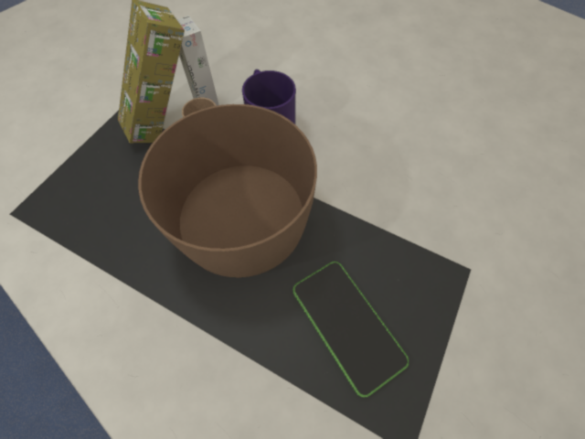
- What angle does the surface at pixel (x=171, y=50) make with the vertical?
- Approximately 0°
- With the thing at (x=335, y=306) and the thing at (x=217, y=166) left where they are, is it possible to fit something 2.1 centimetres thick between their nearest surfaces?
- Yep
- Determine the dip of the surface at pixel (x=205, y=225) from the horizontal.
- Approximately 0°
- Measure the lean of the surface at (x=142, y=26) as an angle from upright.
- Approximately 30°
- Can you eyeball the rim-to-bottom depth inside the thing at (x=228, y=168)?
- Approximately 11.8 centimetres
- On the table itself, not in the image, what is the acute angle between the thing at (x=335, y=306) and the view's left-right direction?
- Approximately 58°
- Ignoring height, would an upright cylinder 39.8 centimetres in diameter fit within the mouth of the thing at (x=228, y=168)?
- Nope
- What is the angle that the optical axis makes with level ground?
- Approximately 63°
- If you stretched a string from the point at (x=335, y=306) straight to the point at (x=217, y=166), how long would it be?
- Approximately 27.8 centimetres
